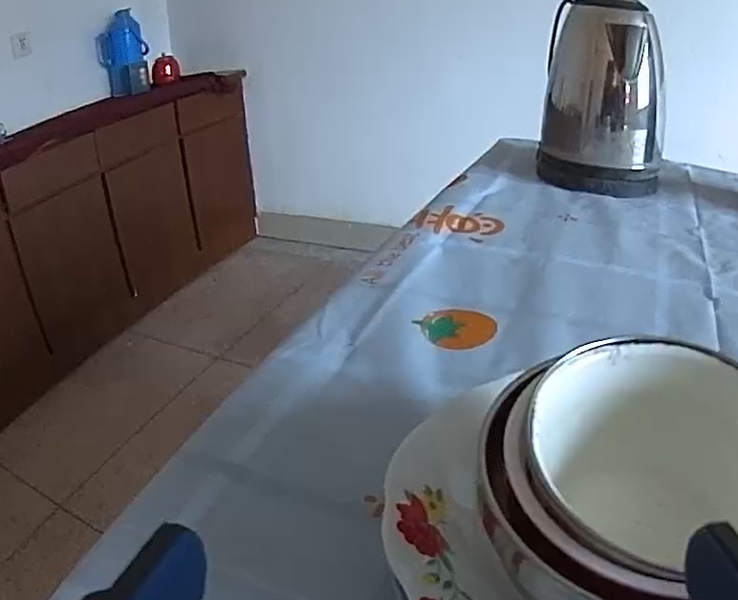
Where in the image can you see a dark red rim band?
(575, 573)

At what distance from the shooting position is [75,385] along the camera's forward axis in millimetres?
1792

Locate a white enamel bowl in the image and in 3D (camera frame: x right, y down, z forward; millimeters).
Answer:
(670, 452), at (119, 59, 204)

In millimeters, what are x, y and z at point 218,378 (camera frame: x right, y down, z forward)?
(-471, 236, 1768)

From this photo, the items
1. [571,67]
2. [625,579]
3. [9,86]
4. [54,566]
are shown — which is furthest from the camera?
[9,86]

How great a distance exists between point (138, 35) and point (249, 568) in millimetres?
2494

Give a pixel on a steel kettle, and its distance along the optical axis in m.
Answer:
(603, 90), 0.610 m

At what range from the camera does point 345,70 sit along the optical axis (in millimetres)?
2186

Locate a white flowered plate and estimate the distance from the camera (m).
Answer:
(429, 531), 0.208 m

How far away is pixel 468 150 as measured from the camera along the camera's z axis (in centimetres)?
210.1

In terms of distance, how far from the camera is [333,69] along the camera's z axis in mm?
2205

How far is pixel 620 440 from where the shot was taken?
0.212 metres

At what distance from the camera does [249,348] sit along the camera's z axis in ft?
6.251

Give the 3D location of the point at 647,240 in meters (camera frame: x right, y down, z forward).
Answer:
(0.269, -0.063, 0.523)

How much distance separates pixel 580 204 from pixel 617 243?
10.7 cm

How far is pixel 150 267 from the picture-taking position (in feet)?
7.042

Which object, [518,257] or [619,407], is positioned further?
[518,257]

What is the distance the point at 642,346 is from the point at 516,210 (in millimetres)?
411

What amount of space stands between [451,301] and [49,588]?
1242mm

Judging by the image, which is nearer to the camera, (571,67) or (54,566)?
(571,67)

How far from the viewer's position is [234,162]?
8.102 ft
